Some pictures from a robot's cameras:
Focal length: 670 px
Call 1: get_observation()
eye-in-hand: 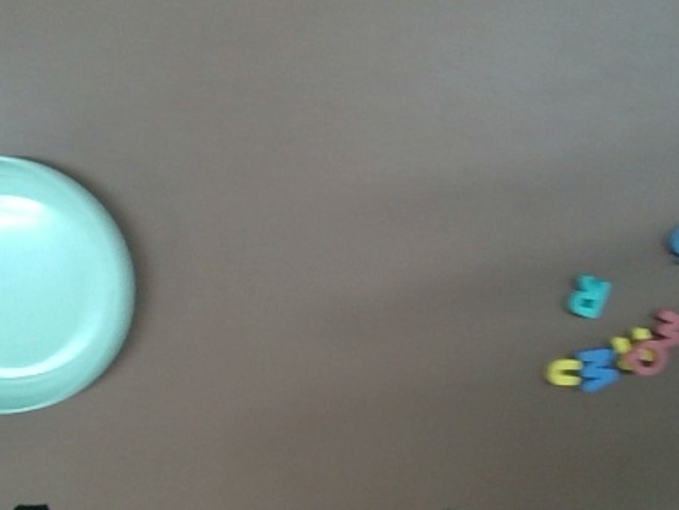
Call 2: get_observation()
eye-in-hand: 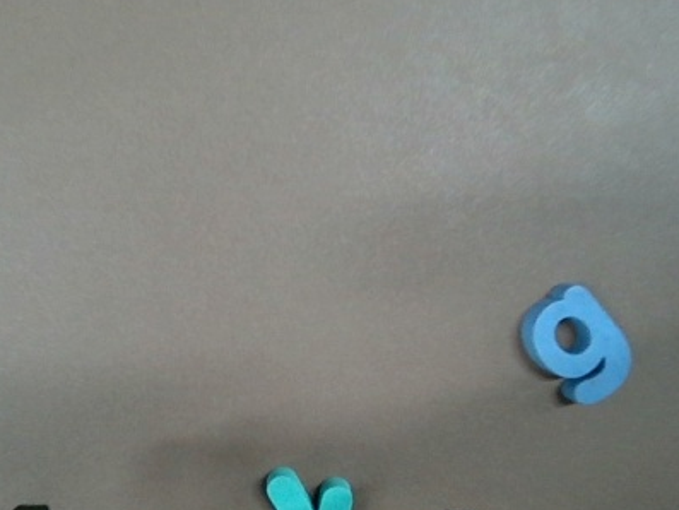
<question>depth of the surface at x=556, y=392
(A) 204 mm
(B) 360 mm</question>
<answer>(A) 204 mm</answer>
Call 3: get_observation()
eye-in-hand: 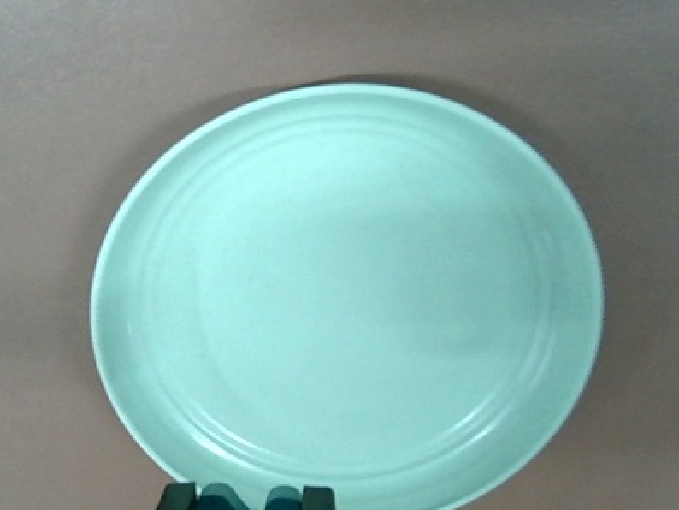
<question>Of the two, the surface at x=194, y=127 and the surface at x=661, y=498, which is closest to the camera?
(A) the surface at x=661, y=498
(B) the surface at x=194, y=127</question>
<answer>(B) the surface at x=194, y=127</answer>
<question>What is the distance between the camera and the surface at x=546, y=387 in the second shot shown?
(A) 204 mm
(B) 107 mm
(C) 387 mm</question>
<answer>(A) 204 mm</answer>
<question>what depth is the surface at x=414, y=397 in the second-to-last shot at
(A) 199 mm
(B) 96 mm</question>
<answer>(A) 199 mm</answer>
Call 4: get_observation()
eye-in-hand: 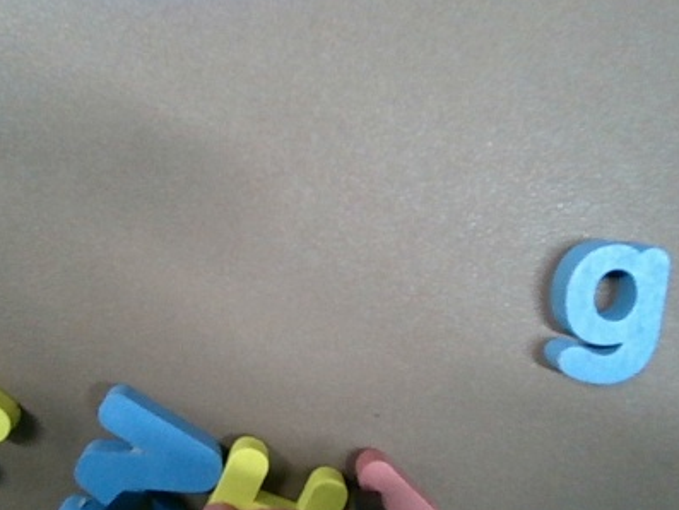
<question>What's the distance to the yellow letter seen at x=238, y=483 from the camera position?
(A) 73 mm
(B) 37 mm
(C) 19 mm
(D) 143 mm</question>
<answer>(D) 143 mm</answer>
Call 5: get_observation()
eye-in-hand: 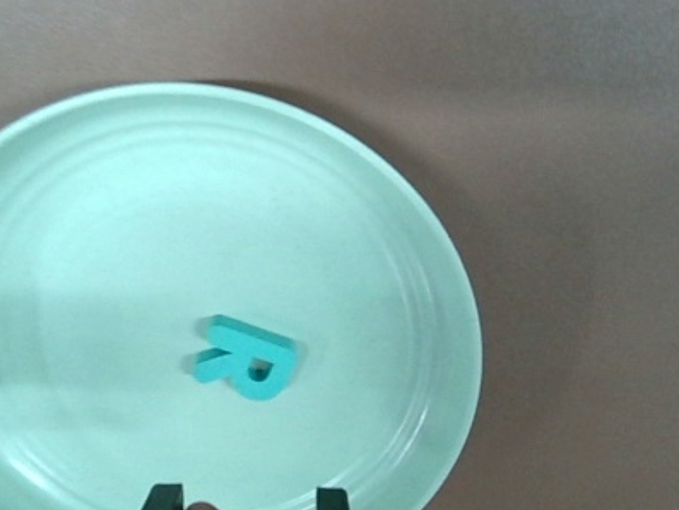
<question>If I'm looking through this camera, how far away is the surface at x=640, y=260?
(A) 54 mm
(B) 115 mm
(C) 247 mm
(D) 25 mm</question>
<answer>(C) 247 mm</answer>
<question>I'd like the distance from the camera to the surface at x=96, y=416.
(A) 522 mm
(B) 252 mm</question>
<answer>(B) 252 mm</answer>
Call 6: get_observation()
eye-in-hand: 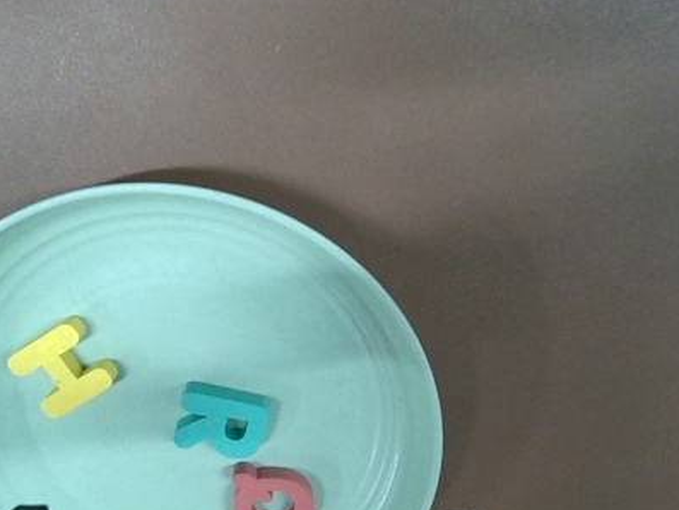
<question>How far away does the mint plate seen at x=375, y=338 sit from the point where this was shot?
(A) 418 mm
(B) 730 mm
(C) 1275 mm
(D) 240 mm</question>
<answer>(D) 240 mm</answer>
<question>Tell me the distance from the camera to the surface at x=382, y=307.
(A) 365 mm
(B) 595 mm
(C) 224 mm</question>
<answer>(C) 224 mm</answer>
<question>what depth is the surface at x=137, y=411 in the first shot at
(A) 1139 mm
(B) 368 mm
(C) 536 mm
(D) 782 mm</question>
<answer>(C) 536 mm</answer>
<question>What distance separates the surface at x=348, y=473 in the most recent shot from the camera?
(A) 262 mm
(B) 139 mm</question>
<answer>(A) 262 mm</answer>
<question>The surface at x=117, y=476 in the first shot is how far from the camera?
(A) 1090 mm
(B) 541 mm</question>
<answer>(B) 541 mm</answer>
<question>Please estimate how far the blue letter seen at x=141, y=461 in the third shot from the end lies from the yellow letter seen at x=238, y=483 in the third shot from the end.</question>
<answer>22 mm.</answer>
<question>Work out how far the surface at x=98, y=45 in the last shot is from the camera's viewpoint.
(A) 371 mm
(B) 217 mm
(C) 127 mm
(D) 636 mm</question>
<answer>(B) 217 mm</answer>
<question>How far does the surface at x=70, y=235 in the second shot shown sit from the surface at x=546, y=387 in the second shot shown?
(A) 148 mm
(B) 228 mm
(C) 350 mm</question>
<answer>(A) 148 mm</answer>
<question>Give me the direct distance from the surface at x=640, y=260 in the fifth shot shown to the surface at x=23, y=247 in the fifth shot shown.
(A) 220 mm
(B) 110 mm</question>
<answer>(A) 220 mm</answer>
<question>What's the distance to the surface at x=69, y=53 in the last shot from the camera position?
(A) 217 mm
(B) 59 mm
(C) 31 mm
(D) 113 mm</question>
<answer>(A) 217 mm</answer>
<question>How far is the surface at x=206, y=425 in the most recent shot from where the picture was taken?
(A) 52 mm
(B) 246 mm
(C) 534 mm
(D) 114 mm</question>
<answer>(B) 246 mm</answer>
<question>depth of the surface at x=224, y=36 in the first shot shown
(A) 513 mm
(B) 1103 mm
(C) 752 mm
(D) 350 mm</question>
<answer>(A) 513 mm</answer>
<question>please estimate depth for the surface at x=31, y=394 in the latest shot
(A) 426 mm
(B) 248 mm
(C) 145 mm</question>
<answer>(B) 248 mm</answer>
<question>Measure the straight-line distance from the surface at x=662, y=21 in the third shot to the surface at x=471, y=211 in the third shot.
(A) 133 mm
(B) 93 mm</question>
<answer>(B) 93 mm</answer>
